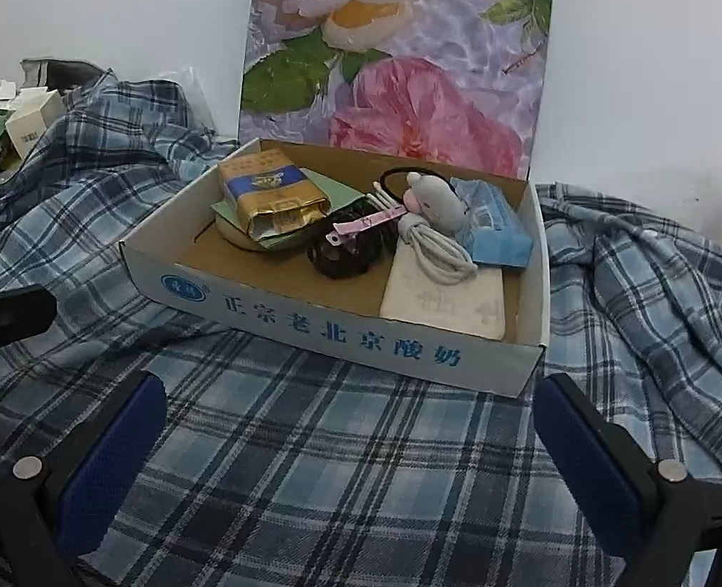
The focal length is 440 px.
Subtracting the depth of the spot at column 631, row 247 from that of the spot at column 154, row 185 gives 0.112 m.
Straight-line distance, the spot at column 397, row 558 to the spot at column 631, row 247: 0.242 m.
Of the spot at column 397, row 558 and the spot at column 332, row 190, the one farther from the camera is the spot at column 332, row 190.
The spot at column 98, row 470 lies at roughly 0.071 m from the camera.
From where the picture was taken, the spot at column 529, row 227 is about 0.285 m away.
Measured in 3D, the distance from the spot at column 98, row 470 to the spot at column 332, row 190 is 0.275 m.
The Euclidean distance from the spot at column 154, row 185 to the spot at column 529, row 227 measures 0.327 m.
